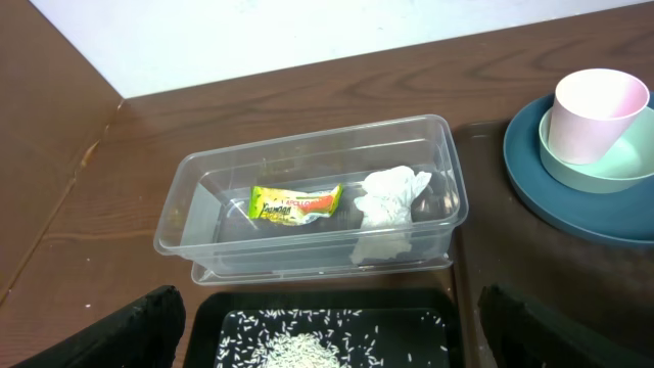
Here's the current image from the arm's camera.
The left-right offset of the cup with respect to the end effector is 0.281 m to the right.
Pointing the fingers straight at the rice-strewn black tray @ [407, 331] calls for a shift of 0.079 m to the right and 0.207 m down.
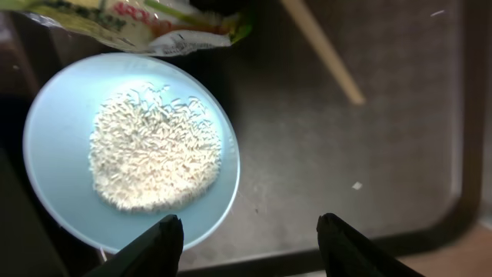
The left-right offset of the pale blue-white bowl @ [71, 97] with respect to the end effector is 0.104 m to the left.
